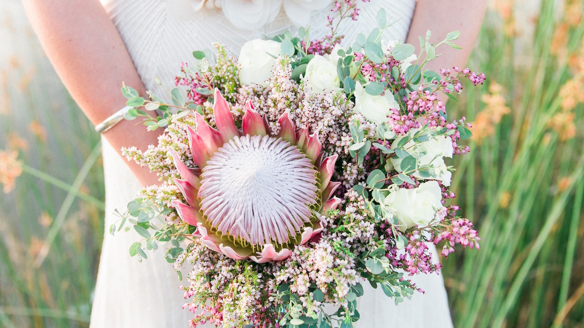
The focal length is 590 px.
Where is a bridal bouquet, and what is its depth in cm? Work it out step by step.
Location: (302, 178)
Edges: (138, 256), (471, 71)
Size in the image = sqrt((471 - 138)^2 + (256 - 71)^2) = 381 px
Actual size: about 30.9 cm
Depth = focal length * actual size / size in the image = 590 * 30.9 / 381 = 47.9 cm
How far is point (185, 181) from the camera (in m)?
0.487
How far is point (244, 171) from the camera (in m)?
0.465
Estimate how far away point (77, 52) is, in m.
0.583
